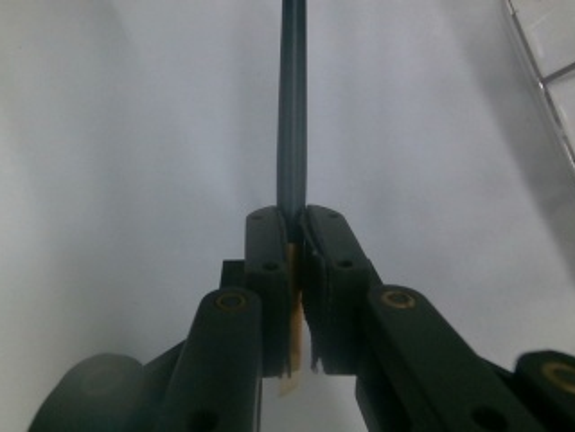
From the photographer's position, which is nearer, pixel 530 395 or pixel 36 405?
pixel 530 395

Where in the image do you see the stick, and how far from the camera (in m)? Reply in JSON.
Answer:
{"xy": [291, 108], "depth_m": 0.093}

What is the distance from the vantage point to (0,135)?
14.9cm

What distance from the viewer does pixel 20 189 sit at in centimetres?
14.9

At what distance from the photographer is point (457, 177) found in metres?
0.160

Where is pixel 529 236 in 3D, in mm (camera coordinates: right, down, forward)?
(95, 8, 161)

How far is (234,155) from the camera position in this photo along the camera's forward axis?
155mm

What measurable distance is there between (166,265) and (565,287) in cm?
15.8

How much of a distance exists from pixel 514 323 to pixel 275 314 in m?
0.127

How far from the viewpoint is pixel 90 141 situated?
5.96 inches

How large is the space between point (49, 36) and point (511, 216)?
7.87 inches

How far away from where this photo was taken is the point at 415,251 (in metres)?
0.158

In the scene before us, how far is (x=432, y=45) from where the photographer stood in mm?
161

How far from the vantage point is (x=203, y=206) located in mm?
154

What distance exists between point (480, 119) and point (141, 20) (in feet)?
0.468

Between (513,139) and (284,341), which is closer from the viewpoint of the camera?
(284,341)

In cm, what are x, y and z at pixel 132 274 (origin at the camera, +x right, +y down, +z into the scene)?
(-6.2, 2.3, 15.1)
